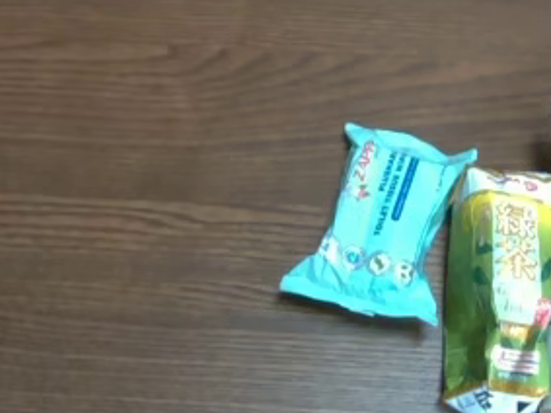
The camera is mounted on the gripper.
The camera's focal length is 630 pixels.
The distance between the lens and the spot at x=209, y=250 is 383 mm.
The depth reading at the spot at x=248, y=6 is 474 mm.
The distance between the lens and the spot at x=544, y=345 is 294 mm.
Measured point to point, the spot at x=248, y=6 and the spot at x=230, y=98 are 82 mm apart.
